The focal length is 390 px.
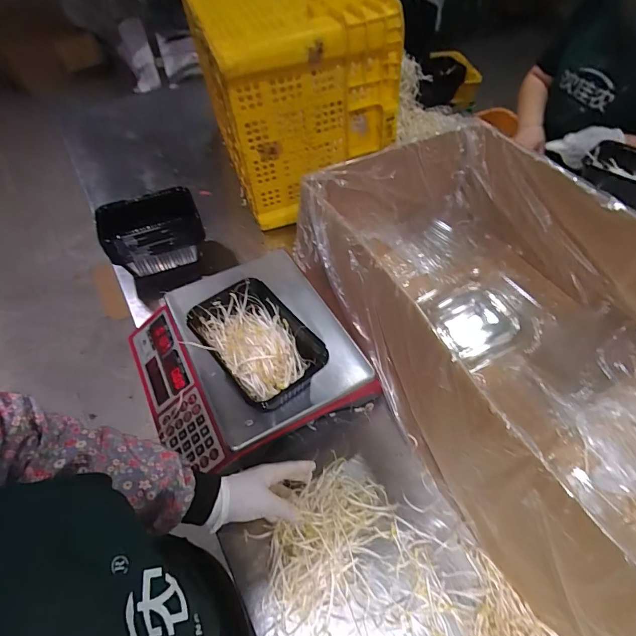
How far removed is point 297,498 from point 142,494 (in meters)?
0.208

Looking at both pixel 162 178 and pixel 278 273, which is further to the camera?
pixel 162 178

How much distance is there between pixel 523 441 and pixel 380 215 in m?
0.559

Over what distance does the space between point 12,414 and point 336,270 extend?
0.438 metres

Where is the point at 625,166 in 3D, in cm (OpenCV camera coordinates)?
(61.2, -30.1, 77.5)

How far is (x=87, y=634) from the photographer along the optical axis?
0.234 m

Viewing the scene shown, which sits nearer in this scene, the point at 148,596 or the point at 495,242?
the point at 148,596

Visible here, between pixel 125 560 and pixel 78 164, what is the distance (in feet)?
3.436

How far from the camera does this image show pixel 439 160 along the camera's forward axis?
798mm

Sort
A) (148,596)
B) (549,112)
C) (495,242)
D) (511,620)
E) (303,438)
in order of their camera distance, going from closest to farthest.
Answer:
(148,596) → (511,620) → (303,438) → (495,242) → (549,112)

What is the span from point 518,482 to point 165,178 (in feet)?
3.388

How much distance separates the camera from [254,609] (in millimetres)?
469

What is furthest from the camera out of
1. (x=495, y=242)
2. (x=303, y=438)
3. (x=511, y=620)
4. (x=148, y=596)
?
(x=495, y=242)

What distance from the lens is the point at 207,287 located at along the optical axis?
646 millimetres

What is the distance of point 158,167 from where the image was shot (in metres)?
1.025

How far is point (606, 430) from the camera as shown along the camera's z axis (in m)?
0.581

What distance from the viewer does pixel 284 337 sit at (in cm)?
53.3

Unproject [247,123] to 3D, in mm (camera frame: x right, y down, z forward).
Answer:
(-128, -354, 711)

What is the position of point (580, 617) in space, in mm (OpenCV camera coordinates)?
(248, 282, 368)

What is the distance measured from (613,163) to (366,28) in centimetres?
54.7

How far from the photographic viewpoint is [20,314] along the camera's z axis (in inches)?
69.99

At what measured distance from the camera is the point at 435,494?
1.778 ft
